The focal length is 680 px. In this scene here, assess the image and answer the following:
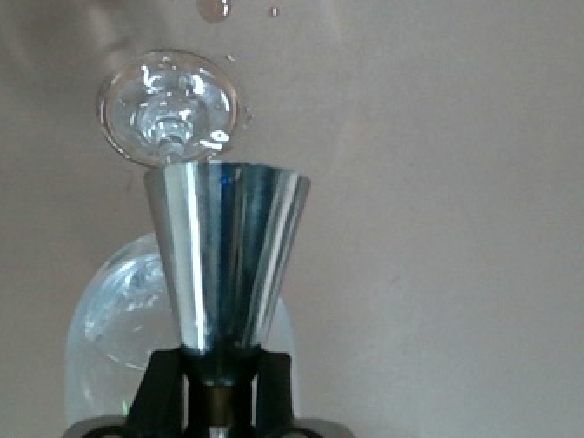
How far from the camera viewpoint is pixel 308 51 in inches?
12.50

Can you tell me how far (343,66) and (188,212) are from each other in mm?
200

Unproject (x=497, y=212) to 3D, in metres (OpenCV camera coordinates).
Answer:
(0.127, -0.004, 0.422)

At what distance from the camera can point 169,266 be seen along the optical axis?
0.509 feet

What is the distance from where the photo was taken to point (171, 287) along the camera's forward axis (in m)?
0.156

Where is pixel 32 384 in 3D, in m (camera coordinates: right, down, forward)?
(-0.181, 0.115, 0.469)

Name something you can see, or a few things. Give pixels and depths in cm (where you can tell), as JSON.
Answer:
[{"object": "jigger", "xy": [226, 252], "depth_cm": 14.8}, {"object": "glass", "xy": [169, 110]}]

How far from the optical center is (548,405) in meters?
0.614

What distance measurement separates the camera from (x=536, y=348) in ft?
1.778

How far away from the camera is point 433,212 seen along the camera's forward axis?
41.3cm

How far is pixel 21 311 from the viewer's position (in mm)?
415

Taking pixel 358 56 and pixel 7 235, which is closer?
pixel 358 56

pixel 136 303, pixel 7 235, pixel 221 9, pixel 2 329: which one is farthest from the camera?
pixel 2 329

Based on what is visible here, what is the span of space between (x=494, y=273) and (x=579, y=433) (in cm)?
29.2

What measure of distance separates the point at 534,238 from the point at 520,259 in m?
0.020

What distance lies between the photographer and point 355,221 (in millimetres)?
406

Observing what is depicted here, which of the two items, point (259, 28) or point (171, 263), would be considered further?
point (259, 28)

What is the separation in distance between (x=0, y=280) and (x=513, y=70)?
311 mm
